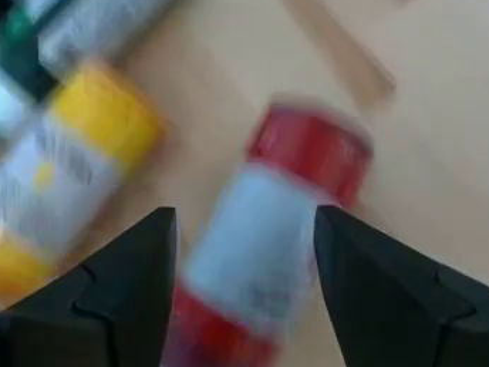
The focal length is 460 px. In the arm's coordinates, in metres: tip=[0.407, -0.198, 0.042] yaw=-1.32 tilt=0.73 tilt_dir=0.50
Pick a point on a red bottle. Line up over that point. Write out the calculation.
Red bottle: pixel (256, 243)
Spot straight below the gripper: (256, 238)
Error right in the image ≈ 0.000 m
Error up in the image ≈ -0.001 m
Image right, in the arm's axes = (cos(yaw), sin(yaw)) = (cos(-1.32), sin(-1.32)) = (0.248, -0.969)
Image up, in the arm's axes = (-sin(yaw), cos(yaw)) = (0.969, 0.248)
Move = error right · image right + error up · image up = 0.000 · (0.248, -0.969) + (-0.001) · (0.969, 0.248) = (-0.001, 0.000) m
Goal = tip + move = (0.407, -0.198) + (-0.001, 0.000) = (0.406, -0.198) m
Length of the move = √((-0.001)² + 0.000²) = 0.001 m
Already lined up (within 0.02 m)? 0.001 < 0.02, so yes
